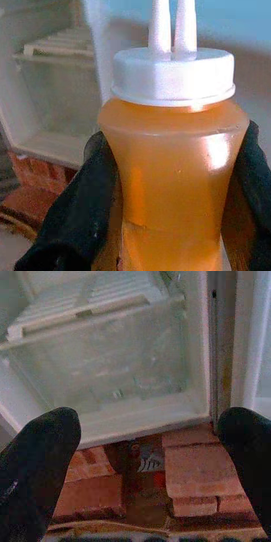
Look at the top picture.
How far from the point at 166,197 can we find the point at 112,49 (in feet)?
0.77

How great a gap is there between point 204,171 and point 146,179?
1.5cm

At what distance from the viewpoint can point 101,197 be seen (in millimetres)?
61

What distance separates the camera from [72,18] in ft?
2.53

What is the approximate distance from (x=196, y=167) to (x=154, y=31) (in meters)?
0.04

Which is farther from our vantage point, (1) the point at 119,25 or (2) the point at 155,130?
(1) the point at 119,25

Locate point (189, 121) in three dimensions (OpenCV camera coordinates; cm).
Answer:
(1.3, -0.3, 6.4)

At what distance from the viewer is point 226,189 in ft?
0.24

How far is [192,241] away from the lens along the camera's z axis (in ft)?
0.26

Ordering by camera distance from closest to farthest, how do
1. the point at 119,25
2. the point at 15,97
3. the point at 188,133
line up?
the point at 188,133 → the point at 119,25 → the point at 15,97

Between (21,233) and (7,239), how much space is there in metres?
0.05

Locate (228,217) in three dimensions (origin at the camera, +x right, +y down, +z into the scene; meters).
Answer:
(0.027, 0.024, 0.075)

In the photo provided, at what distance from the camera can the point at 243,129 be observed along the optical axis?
68mm

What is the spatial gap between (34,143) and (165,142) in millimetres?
710

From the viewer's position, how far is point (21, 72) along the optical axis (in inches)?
26.37

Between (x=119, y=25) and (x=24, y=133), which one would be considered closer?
(x=119, y=25)

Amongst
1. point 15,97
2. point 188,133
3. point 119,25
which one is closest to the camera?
point 188,133

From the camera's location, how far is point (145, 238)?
8.2cm

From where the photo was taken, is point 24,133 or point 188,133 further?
point 24,133

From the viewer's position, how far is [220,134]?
0.06 meters

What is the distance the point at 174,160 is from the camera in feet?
0.21

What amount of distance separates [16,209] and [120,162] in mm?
805

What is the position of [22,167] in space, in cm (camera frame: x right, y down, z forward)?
(-33.0, 9.4, 80.2)
